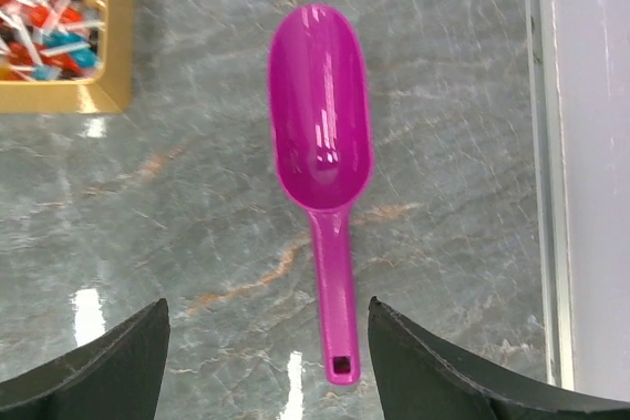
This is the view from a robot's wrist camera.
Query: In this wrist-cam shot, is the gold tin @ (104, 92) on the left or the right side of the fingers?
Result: Left.
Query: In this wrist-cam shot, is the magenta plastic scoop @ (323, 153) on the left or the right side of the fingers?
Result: Right.
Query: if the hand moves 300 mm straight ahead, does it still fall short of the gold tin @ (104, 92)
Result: Nope.
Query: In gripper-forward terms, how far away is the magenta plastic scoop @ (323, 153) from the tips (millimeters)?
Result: 149 mm.
